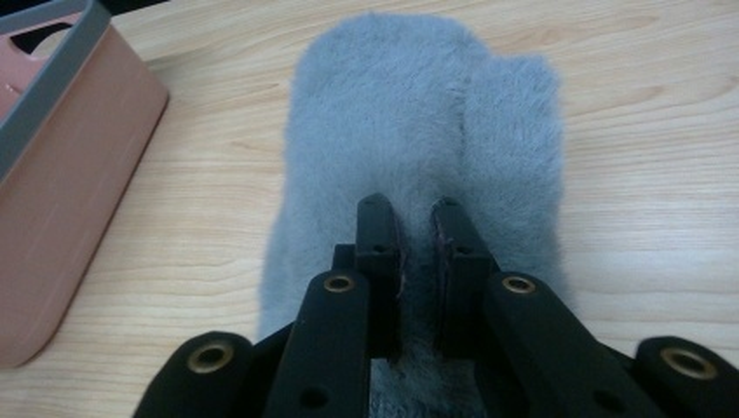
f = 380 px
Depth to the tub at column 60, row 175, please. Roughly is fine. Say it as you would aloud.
twenty-four centimetres
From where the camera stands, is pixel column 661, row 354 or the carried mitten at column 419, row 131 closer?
pixel column 661, row 354
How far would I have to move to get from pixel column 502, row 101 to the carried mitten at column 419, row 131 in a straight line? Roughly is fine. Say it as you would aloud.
three centimetres
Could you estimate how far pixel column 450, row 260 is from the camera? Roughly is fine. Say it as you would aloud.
seven centimetres
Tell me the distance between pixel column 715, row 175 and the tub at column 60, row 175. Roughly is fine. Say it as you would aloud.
thirty-seven centimetres
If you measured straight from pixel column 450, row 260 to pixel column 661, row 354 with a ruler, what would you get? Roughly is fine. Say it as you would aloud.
three centimetres
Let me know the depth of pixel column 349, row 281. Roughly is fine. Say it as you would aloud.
seven centimetres
